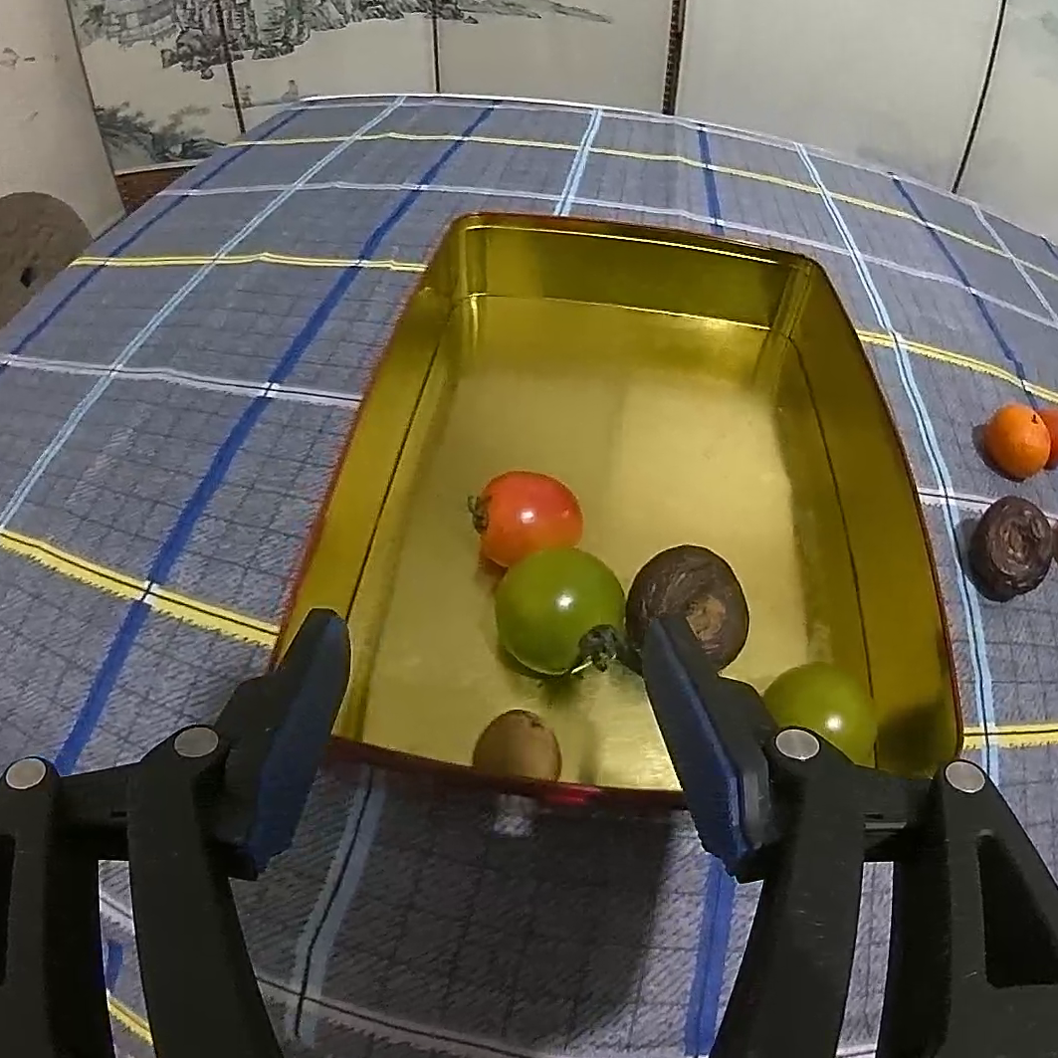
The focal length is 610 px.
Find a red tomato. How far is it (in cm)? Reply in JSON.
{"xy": [521, 513], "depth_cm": 18.4}
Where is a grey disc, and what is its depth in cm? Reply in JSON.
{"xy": [18, 239], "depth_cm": 107.7}
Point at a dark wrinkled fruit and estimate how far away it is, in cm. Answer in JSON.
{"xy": [687, 580], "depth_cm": 16.5}
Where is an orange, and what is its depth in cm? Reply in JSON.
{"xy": [1013, 437], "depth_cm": 21.2}
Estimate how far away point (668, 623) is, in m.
0.106
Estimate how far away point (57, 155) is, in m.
1.165
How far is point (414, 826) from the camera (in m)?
0.147
